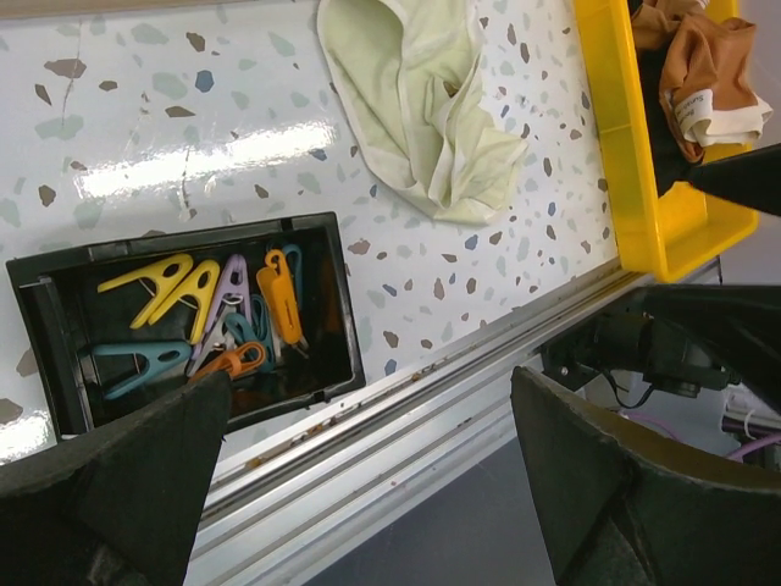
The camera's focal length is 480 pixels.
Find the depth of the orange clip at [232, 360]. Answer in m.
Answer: 0.303
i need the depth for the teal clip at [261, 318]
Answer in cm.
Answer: 34.7
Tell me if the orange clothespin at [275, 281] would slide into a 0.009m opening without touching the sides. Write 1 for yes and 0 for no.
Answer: 0
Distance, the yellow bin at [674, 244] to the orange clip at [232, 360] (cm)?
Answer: 59.1
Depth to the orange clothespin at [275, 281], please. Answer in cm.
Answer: 32.1
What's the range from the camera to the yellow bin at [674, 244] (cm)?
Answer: 63.4
